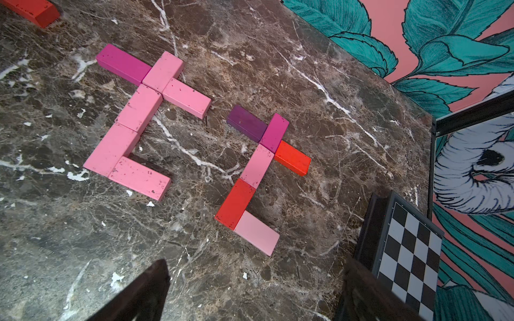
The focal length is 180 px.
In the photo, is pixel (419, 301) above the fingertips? no
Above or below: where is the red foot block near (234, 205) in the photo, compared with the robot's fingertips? above
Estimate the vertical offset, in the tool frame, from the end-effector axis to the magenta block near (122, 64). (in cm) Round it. up: 9 cm
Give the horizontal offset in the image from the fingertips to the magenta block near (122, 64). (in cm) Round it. left: 18 cm
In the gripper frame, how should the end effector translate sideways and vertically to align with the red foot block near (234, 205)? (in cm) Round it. left: 3 cm / down: 7 cm
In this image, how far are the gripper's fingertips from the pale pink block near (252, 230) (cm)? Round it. 15 cm
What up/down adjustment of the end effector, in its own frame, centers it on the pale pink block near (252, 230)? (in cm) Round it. down: 10 cm
